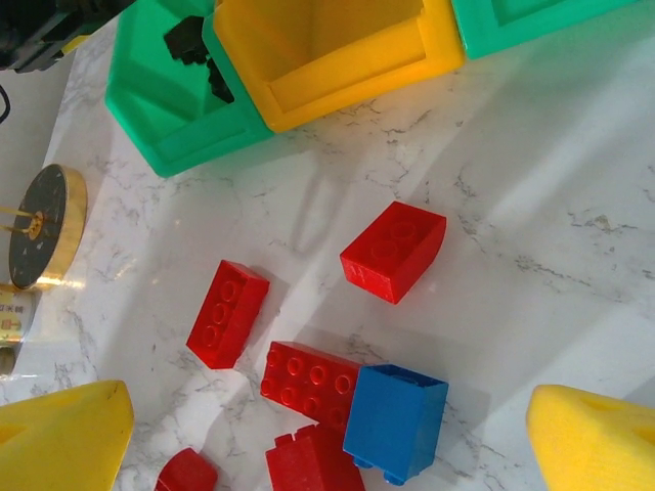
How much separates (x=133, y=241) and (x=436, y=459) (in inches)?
12.60

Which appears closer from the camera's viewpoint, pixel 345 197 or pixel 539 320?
pixel 539 320

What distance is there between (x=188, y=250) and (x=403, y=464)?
23.4 cm

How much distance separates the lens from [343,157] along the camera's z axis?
0.255 meters

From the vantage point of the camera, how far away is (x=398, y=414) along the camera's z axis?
168 millimetres

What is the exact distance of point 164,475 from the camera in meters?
0.256

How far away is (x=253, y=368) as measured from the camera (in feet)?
0.859

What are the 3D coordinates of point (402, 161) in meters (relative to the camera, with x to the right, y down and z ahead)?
(0.043, -0.050, 0.229)

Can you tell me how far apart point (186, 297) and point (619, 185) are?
284mm

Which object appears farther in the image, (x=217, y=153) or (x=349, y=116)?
(x=217, y=153)

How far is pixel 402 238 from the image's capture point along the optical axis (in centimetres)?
19.7

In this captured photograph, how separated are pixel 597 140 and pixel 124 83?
304 millimetres

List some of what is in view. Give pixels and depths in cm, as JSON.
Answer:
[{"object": "red two-by-four lego", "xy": [302, 376], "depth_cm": 21.3}, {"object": "blue lego", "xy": [394, 419], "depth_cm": 16.9}, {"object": "black-and-gold disc", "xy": [41, 225], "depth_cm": 46.4}]

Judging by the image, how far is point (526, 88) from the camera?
197 mm

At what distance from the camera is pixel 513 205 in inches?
7.47

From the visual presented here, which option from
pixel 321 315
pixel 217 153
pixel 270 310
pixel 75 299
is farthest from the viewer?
pixel 75 299

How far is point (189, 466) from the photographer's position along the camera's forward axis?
257 millimetres

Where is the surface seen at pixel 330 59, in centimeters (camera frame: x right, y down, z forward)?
(0.2, -10.2, 21.6)
